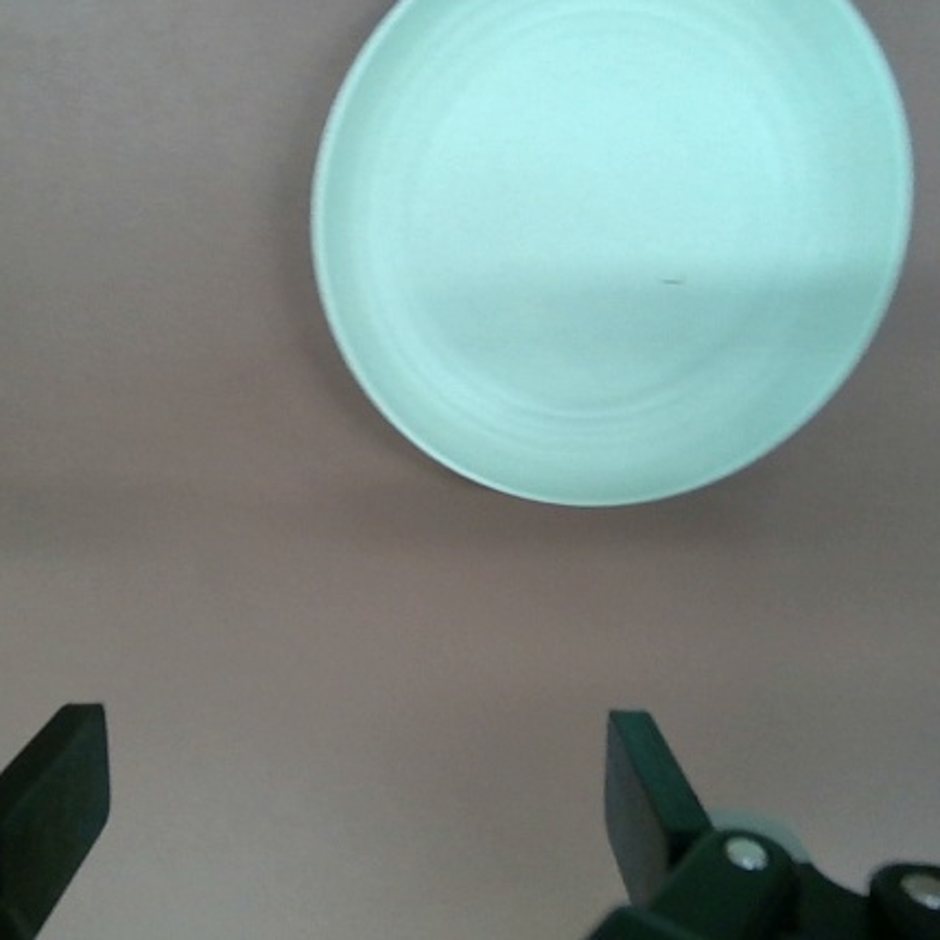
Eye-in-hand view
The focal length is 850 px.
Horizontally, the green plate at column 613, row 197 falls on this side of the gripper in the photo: right
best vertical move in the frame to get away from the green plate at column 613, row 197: down
